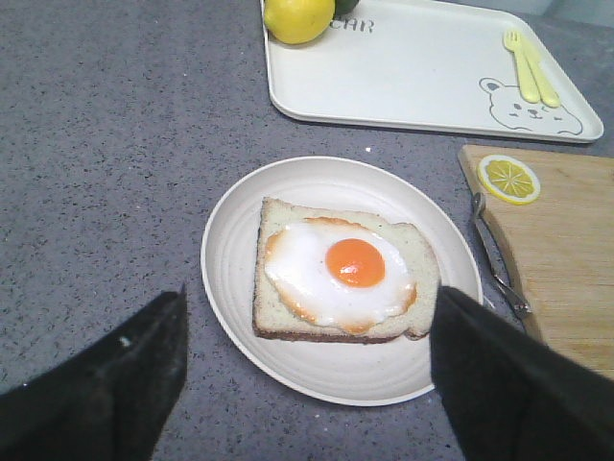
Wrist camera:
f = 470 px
In this image, which is closer: point 241,190 or the round white plate at 289,360? Return JSON.
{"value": "round white plate at 289,360"}

Please determine how far apart the sandwich at 341,272 and point 12,404 are. Answer in cm. Return JSON.
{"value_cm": 25.9}

Estimate the real-world distance between point 308,341 and point 593,74. Answer in cm. Return JSON.
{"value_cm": 55.5}

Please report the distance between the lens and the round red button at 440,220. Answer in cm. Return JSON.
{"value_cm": null}

